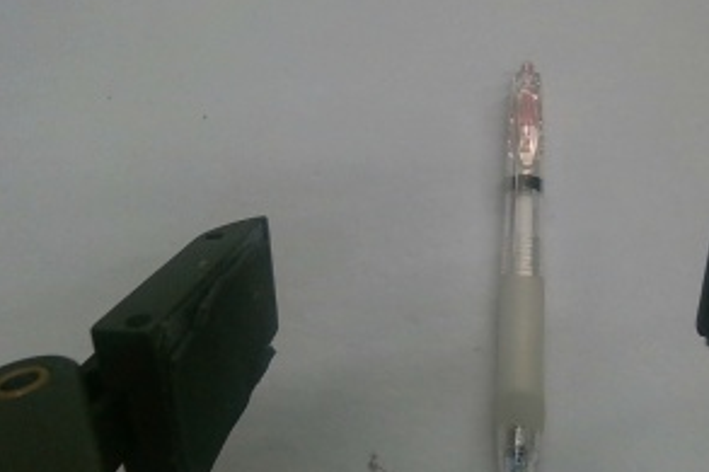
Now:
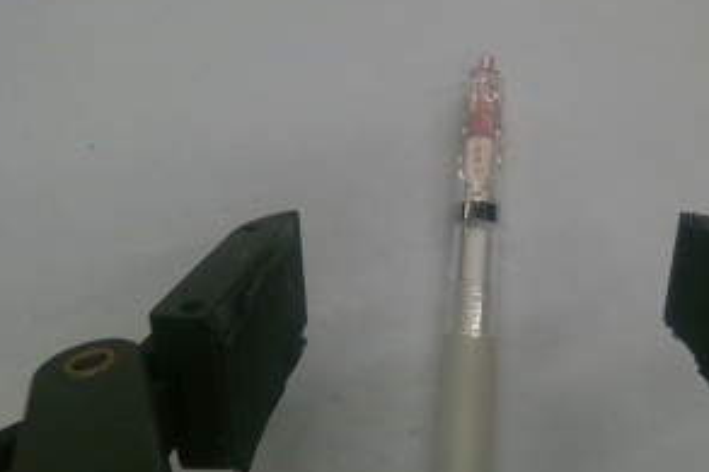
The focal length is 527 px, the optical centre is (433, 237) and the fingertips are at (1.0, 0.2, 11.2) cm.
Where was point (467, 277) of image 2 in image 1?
[519, 233]
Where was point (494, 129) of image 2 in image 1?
[538, 120]
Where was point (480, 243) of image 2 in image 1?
[528, 207]
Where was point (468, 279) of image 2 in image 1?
[520, 235]
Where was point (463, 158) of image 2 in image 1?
[512, 141]
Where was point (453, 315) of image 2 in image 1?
[507, 263]
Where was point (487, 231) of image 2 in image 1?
[534, 199]
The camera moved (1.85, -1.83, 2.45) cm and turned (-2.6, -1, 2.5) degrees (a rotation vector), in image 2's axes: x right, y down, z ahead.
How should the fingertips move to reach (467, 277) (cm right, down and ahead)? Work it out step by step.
Match in image 1: (519, 233)
Lens distortion: small
Corrected for the turn = (519, 233) rotated by (2.6, 1, -2.5) degrees = (528, 205)
Shift in y = 205 - 277 = -72 px
Pixels from centre = 205 - 237 = -32 px
Depth = (focal length × move down - pixels from centre × move ahead) / shift = (527 × (-1.83) - (-32) × 2.45) / (-72) = (-964.41 - (-78.4)) / (-72) = -886.01 / (-72) = 12.3 cm
Right of the camera = (x - centre x) × depth / focal length = (467 - 433) × 12.3 / 527 = 0.8 cm
Down from the camera = (y - centre y) × depth / focal length = (277 - 237) × 12.3 / 527 = 0.9 cm
From the fingertips = (right, down, depth) - fingertips = (0.8, 0.9, 12.3) - (1.0, 0.2, 11.2) = (-0.2, 0.7, 1.1) cm
Would the fingertips close on that exact spot? maybe
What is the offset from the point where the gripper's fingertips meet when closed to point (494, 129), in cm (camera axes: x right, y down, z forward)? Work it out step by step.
Match in image 1: (538, 120)
Lens distortion: small
Corrected for the turn = (538, 120) rotated by (2.6, 1, -2.5) degrees = (543, 89)
Shift in x = 543 - 494 = 49 px
Pixels from centre = 543 - 433 = 110 px
Depth = (focal length × move right - pixels from centre × move ahead) / shift = (527 × 1.85 - 110 × 2.45) / 49 = (974.95 - 269.5) / 49 = 705.45 / 49 = 14.4 cm
Right of the camera = (x - centre x) × depth / focal length = (494 - 433) × 14.4 / 527 = 1.7 cm
Down from the camera = (y - centre y) × depth / focal length = (129 - 237) × 14.4 / 527 = -3.0 cm
From the fingertips = (right, down, depth) - fingertips = (1.7, -3.0, 14.4) - (1.0, 0.2, 11.2) = (0.7, -3.2, 3.2) cm
Would the fingertips close on that exact spot? no
